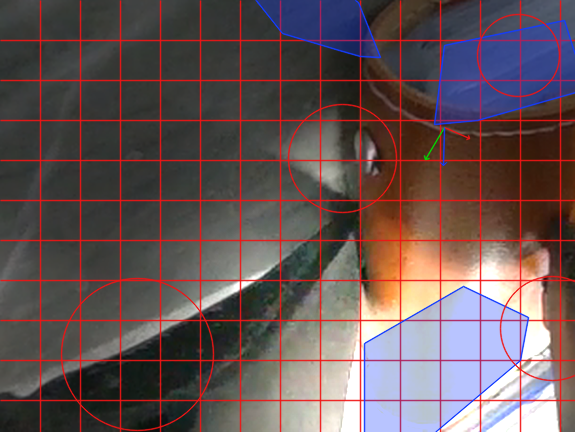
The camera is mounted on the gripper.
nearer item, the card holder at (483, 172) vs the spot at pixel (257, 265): card holder at (483, 172)
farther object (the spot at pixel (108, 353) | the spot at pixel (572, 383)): spot at pixel (108, 353)
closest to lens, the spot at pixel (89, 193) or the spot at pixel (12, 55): spot at pixel (12, 55)
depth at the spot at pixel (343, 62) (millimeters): 114
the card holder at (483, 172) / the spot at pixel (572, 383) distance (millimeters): 32
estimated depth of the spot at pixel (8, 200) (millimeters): 100
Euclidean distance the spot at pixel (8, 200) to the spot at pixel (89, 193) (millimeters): 9
